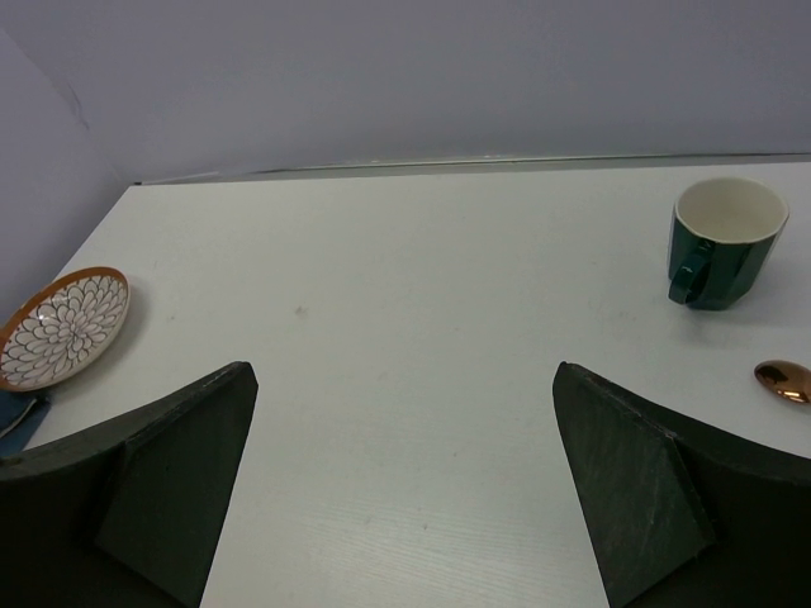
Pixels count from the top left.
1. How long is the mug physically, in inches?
roughly 4.7 inches
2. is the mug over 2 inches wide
yes
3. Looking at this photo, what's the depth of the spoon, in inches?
roughly 16.6 inches
